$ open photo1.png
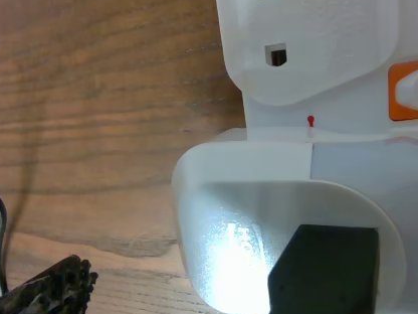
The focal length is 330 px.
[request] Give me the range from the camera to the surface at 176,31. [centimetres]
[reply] 13.3
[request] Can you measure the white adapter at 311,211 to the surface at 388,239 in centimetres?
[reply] 1.6
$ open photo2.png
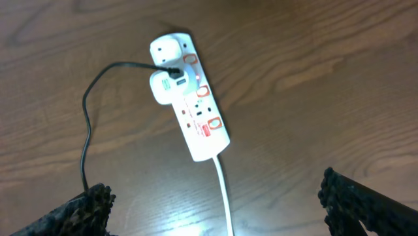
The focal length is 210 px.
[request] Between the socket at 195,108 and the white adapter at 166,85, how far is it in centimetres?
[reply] 5.9
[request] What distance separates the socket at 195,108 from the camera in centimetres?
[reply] 33.3
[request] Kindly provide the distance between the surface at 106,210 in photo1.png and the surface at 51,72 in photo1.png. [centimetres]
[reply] 7.3
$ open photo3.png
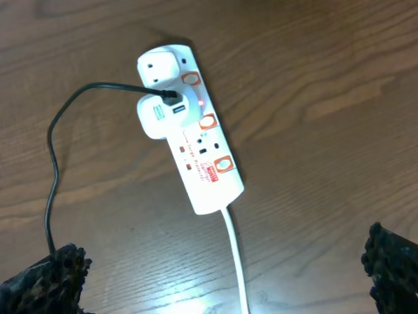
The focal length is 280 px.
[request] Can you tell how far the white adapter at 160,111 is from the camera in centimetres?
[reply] 30.3
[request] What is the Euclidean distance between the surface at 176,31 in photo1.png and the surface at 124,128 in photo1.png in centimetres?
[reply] 5.1
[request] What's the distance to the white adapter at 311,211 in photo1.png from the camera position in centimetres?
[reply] 6.7
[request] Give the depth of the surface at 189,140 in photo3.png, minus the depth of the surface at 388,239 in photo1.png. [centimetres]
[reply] 27.2
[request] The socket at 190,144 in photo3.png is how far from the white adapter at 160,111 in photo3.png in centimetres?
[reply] 5.5
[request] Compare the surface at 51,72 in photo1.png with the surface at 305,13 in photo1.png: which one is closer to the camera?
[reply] surface at 305,13 in photo1.png
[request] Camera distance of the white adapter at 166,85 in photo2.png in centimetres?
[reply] 30.3
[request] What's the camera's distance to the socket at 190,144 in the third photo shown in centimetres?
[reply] 33.4
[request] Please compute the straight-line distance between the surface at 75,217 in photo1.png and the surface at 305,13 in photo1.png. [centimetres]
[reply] 16.0
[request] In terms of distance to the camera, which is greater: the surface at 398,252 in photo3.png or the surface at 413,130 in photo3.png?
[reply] surface at 413,130 in photo3.png
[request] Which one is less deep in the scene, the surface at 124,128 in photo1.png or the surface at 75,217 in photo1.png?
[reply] surface at 124,128 in photo1.png
